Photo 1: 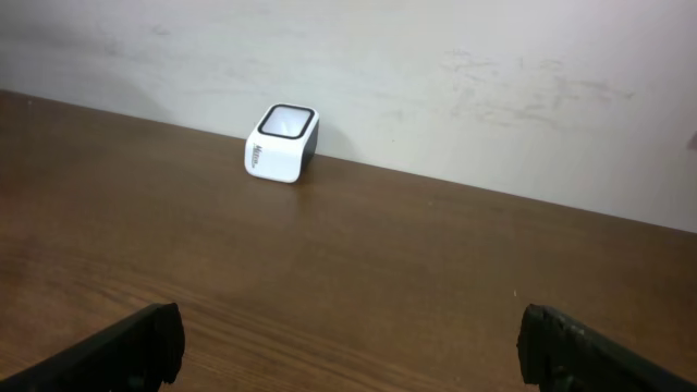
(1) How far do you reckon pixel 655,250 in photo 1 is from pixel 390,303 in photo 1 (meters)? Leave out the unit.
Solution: 0.418
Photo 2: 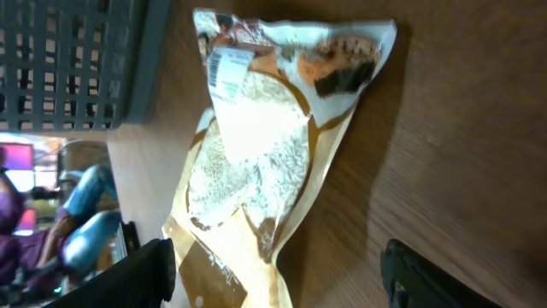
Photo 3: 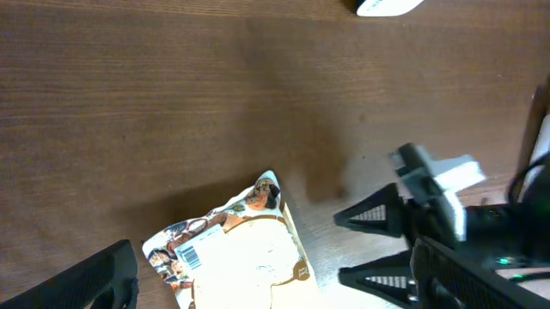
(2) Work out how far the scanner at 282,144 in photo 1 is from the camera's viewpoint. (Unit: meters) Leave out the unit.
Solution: 0.525
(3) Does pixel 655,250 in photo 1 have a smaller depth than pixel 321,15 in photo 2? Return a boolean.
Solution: false
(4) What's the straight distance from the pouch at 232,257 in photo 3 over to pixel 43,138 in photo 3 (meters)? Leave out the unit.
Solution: 0.210
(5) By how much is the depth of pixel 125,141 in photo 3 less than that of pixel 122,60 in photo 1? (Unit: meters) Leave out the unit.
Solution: 0.415
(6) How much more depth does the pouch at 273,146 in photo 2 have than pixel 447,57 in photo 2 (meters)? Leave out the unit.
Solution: 0.047
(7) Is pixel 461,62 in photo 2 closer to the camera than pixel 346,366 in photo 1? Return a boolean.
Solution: true
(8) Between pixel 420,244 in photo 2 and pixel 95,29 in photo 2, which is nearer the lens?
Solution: pixel 420,244 in photo 2
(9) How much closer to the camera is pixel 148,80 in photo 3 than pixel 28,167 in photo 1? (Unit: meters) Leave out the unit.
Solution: 0.222
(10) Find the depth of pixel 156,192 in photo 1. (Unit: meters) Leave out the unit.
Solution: 0.482
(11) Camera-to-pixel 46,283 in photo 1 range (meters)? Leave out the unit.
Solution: 0.320
